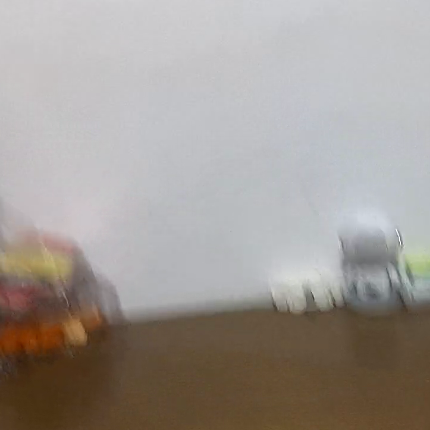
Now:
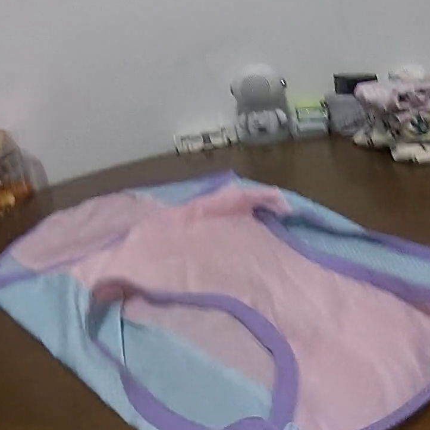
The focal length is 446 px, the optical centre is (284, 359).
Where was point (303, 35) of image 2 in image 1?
[420, 179]
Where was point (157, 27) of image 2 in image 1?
[260, 150]
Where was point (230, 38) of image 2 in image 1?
[341, 175]
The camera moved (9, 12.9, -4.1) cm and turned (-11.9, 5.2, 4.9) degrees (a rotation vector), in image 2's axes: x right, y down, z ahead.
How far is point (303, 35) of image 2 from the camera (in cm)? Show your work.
In image 1: (420, 179)
Lens distortion: too large to triangulate
Depth by eye: about 58.5 cm
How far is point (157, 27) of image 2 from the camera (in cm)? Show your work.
In image 1: (260, 150)
Lens distortion: too large to triangulate
Depth by eye: about 55.5 cm
